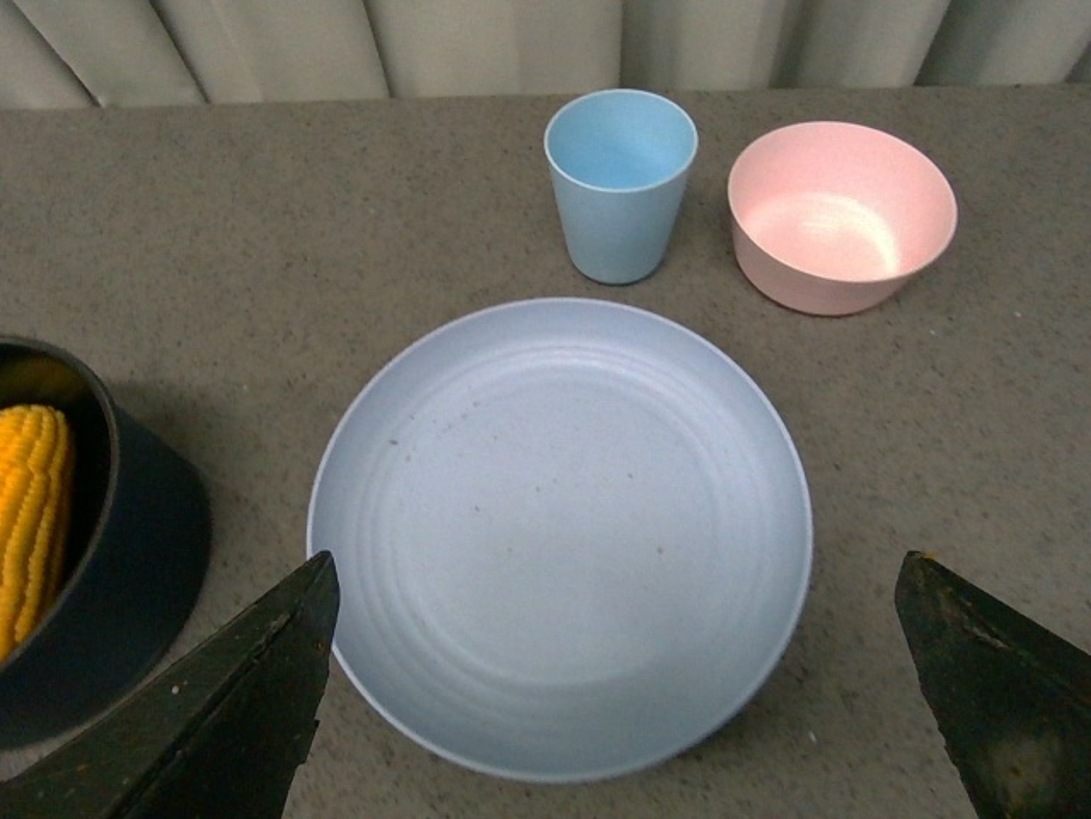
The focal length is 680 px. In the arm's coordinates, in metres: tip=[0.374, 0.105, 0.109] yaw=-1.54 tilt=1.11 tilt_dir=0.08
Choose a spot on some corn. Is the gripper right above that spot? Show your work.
Corn: at (36, 439)
Going straight down, the gripper lands at: (611, 748)
Gap right in the image ~ -0.269 m
Gap up in the image ~ 0.128 m
Image right, in the arm's axes = (cos(yaw), sin(yaw)) = (cos(-1.54), sin(-1.54)) = (0.031, -1.000)
Image up, in the arm's axes = (-sin(yaw), cos(yaw)) = (1.000, 0.031)
Move = gap right * image right + gap up * image up = -0.269 * (0.031, -1.000) + 0.128 * (1.000, 0.031) = (0.120, 0.273) m
Target = tip + move = (0.374, 0.105) + (0.120, 0.273) = (0.494, 0.378) m
Length of the move = sqrt(0.120**2 + 0.273**2) = 0.298 m
Lined up (within 0.02 m)? 0.298 >= 0.02, so no
